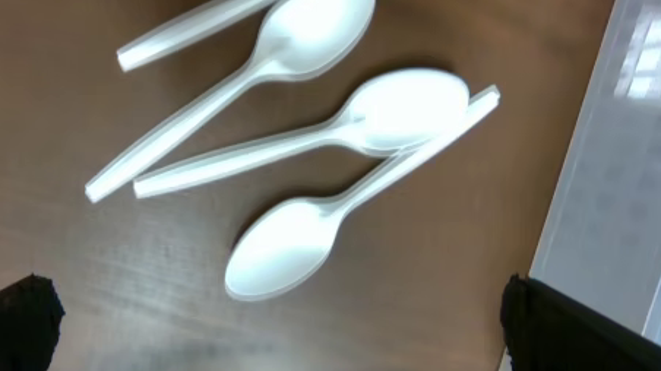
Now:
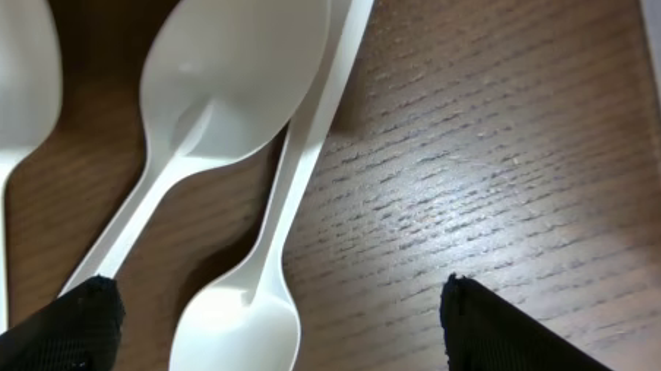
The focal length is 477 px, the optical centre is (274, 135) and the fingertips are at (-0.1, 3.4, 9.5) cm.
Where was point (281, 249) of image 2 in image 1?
[349, 206]
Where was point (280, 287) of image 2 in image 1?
[340, 222]
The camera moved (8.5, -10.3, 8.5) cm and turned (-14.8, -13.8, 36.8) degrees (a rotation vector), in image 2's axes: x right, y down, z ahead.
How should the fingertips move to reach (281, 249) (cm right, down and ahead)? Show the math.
In image 1: (349, 206)
Lens distortion: small
Corrected for the turn = (349, 206) rotated by (14.8, 13.8, -36.8) degrees = (458, -12)
Shift in y = -12 - 249 = -261 px
Pixels from centre = -12 - 135 = -147 px
Depth = (focal length * move down - pixels from centre * move ahead) / shift = (477 * (-10.3) - (-147) * 8.5) / (-261) = (-4913.1 - (-1249.5)) / (-261) = -3663.6 / (-261) = 14.0 cm
Right of the camera = (x - centre x) * depth / focal length = (281 - 274) * 14.0 / 477 = 0.2 cm
Down from the camera = (y - centre y) * depth / focal length = (249 - 135) * 14.0 / 477 = 3.3 cm
Offset = (right, down, depth) - fingertips = (0.2, 3.3, 14.0) - (-0.1, 3.4, 9.5) = (0.3, -0.1, 4.5) cm
Would closing now pinch that exact spot? no
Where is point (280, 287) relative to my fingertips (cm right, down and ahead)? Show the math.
In image 1: (340, 222)
Lens distortion: small
Corrected for the turn = (340, 222) rotated by (14.8, 13.8, -36.8) degrees = (459, 9)
Shift in y = 9 - 287 = -278 px
Pixels from centre = 9 - 135 = -126 px
Depth = (focal length * move down - pixels from centre * move ahead) / shift = (477 * (-10.3) - (-126) * 8.5) / (-278) = (-4913.1 - (-1071)) / (-278) = -3842.1 / (-278) = 13.8 cm
Right of the camera = (x - centre x) * depth / focal length = (280 - 274) * 13.8 / 477 = 0.2 cm
Down from the camera = (y - centre y) * depth / focal length = (287 - 135) * 13.8 / 477 = 4.4 cm
Offset = (right, down, depth) - fingertips = (0.2, 4.4, 13.8) - (-0.1, 3.4, 9.5) = (0.3, 1.0, 4.3) cm
Would closing now pinch that exact spot? no
